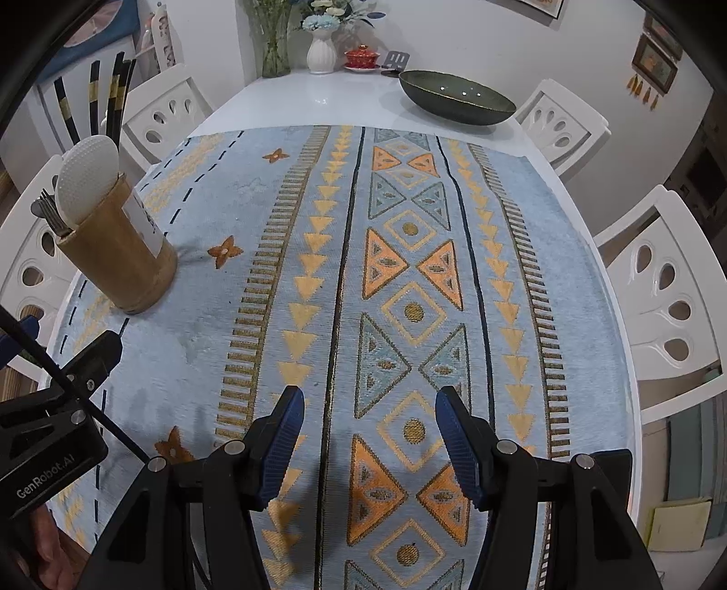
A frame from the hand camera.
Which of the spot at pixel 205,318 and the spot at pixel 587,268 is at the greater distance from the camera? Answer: the spot at pixel 587,268
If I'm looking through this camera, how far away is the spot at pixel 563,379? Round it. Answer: around 22 cm
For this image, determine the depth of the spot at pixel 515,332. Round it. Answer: around 24 cm
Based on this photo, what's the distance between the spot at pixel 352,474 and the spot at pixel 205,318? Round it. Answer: around 18 cm
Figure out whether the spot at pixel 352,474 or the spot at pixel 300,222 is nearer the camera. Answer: the spot at pixel 352,474
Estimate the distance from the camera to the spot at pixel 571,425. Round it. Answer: around 20 cm
